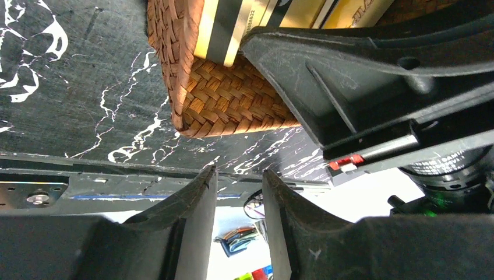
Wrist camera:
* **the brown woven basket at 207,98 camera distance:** 16 centimeters
